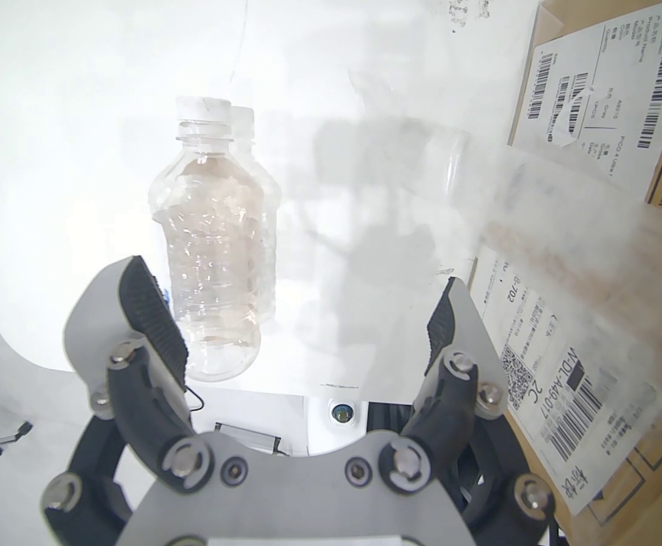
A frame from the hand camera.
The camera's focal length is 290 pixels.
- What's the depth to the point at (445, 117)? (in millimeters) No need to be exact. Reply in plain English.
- 188 millimetres from the camera.
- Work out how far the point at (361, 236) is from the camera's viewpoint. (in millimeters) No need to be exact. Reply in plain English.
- The point at (361, 236) sits about 222 millimetres away.
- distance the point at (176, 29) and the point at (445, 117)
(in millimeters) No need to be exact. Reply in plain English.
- I'd say 175 millimetres.
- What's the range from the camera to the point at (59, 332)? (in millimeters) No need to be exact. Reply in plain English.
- 258 millimetres, roughly.
